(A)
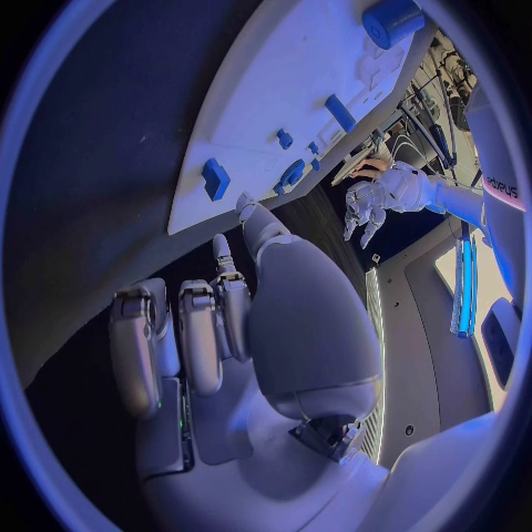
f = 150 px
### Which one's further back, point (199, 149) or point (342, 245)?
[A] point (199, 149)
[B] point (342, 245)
B

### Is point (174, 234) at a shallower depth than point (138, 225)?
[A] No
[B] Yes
A

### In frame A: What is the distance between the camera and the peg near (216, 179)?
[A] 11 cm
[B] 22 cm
A

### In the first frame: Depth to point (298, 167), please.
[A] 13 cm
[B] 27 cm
B

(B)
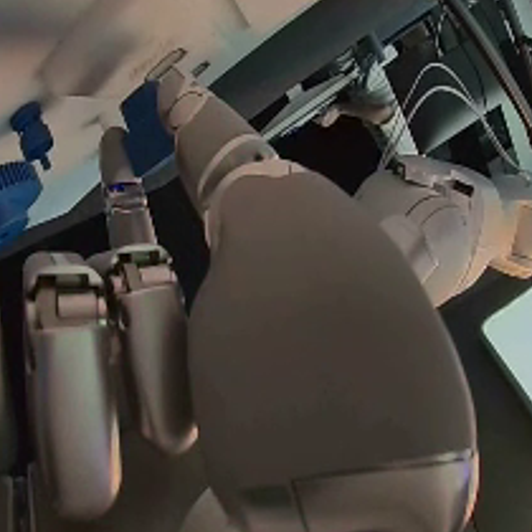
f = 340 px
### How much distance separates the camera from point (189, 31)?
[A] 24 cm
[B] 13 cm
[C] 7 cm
B

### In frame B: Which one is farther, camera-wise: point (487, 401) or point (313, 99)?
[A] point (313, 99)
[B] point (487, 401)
B

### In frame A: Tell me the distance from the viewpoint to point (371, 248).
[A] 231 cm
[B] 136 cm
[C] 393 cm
A

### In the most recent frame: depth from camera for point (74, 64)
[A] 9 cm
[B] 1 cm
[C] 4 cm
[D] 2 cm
A

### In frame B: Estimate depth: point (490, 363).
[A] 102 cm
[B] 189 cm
B

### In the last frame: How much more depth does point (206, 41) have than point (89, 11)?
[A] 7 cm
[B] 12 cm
A

